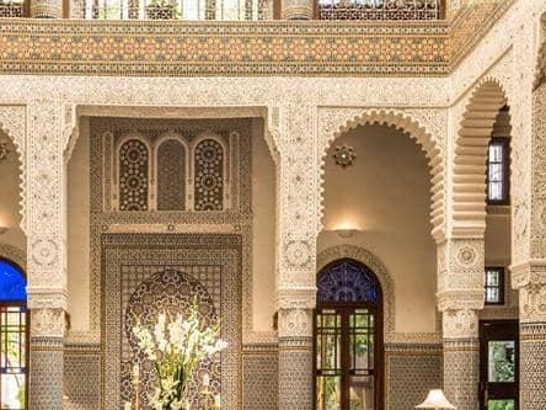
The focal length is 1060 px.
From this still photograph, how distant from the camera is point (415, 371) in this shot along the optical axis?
545 inches

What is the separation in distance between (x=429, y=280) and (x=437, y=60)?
3.29 m

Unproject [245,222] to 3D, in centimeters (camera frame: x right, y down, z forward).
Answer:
(-37, 23, 1373)

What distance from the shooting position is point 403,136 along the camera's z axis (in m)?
14.2

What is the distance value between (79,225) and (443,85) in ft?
16.0

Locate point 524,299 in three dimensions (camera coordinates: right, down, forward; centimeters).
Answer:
(226, 87, 977)

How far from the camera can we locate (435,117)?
39.3ft

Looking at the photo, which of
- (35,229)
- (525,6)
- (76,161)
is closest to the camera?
(525,6)

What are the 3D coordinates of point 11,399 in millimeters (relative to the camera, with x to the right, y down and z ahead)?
(-3437, 2551, 13577)

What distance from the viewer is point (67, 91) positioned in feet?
38.2

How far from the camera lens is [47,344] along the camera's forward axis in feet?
37.7

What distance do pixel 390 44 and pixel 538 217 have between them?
3.36 metres

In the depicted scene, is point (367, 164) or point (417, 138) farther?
point (367, 164)

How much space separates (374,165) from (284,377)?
140 inches

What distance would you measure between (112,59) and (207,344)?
15.1 feet

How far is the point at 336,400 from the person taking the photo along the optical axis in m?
14.0

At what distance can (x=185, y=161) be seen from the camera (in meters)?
13.8

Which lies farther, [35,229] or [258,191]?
[258,191]

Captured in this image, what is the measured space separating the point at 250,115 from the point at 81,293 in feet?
10.6

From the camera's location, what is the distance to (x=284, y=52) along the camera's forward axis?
471 inches

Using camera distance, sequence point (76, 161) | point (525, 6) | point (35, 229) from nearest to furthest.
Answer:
point (525, 6), point (35, 229), point (76, 161)

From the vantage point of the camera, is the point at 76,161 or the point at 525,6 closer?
the point at 525,6

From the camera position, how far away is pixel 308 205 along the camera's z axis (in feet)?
38.4
